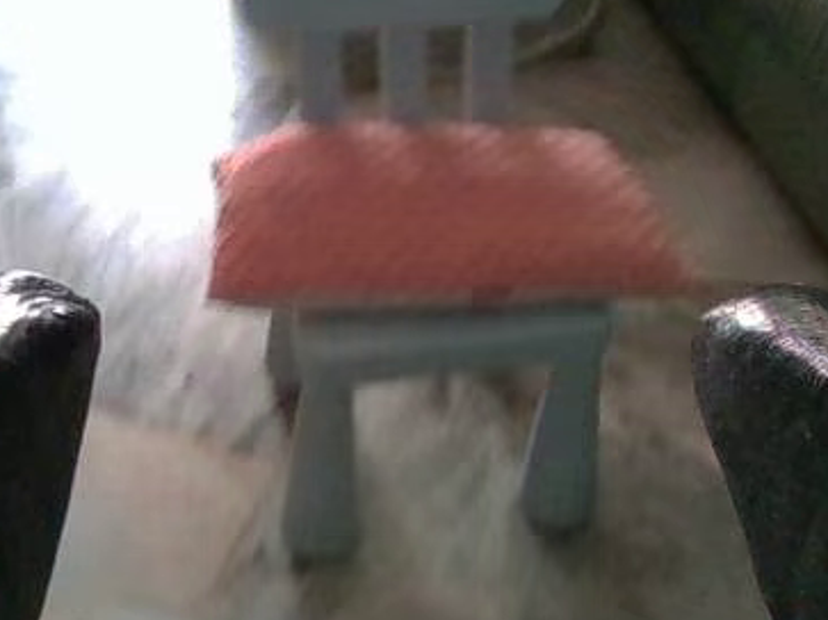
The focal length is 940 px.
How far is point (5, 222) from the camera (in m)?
1.40
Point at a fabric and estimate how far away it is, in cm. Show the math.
Position in the image: (375, 210)
Opposite edges: (220, 216), (654, 207)
Size in pixels = √((654 − 220)² + (216 − 207)²) = 434 px
Physical size ≈ 39.2 cm
Distance = focal length × physical size / size in pixels = 940 × 39.2 / 434 = 84.9 cm
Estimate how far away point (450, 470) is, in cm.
103.2
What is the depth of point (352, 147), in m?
0.90
